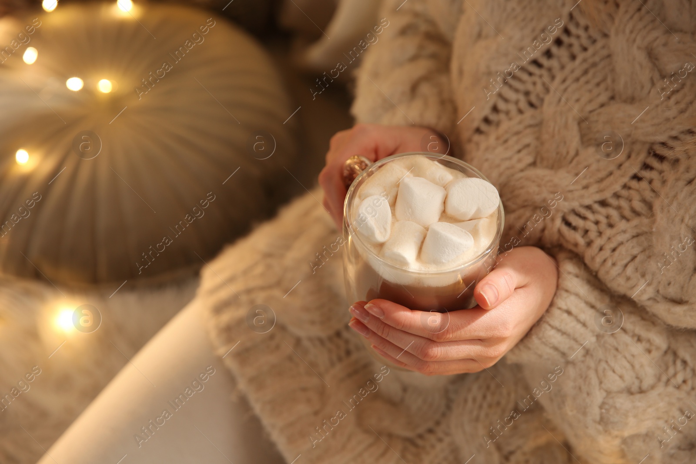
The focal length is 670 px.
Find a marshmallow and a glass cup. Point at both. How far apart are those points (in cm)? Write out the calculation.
Marshmallow: pixel (470, 199), depth ≈ 36.6 cm
Glass cup: pixel (408, 279), depth ≈ 36.4 cm
Difference in the image plane ≈ 5.6 cm
Depth difference = 36.6 − 36.4 = 0.2 cm
Straight-line distance = √(difference in the image plane² + depth difference²) = √(5.6² + 0.2²) = 5.6 cm
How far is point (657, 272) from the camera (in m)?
0.403
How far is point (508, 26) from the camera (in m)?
0.466
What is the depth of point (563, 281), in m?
0.426
